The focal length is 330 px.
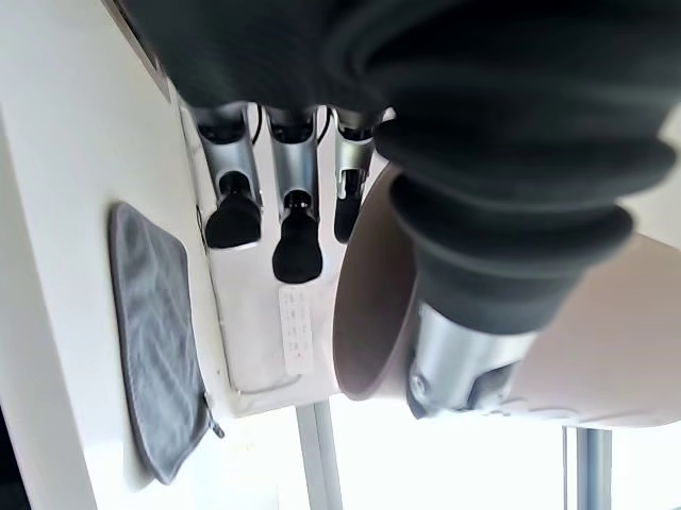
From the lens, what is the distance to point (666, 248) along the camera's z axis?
0.118 m

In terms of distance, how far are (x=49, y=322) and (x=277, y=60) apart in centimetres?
21.9

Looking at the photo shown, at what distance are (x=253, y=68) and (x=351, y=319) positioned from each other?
0.111 metres

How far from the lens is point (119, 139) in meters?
0.336

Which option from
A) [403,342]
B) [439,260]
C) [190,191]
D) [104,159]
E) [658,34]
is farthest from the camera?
[190,191]

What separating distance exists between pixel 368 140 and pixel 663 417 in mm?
150

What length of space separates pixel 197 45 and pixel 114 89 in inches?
14.78

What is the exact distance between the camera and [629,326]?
0.109m

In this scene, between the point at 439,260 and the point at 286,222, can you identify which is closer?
the point at 439,260

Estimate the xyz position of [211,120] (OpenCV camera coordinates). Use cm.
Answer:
(-4.0, -4.6, 10.1)

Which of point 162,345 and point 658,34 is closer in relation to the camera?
point 658,34

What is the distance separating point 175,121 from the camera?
2.026ft

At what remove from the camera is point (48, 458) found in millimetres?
201

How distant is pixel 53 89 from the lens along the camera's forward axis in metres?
0.227

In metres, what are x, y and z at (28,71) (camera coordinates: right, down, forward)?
(-0.192, -0.123, 0.200)

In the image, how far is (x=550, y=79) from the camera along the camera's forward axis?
0.043 metres

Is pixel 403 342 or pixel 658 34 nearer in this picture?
pixel 658 34

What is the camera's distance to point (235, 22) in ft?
0.195

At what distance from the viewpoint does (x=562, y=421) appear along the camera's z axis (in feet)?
0.392

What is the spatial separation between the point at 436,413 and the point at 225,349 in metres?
0.713

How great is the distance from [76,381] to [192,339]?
10.08 inches

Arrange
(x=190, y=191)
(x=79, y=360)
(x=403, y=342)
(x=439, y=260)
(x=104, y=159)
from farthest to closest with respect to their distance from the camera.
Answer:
(x=190, y=191)
(x=104, y=159)
(x=79, y=360)
(x=403, y=342)
(x=439, y=260)

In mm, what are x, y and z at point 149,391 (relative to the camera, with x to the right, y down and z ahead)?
(-178, 110, 305)
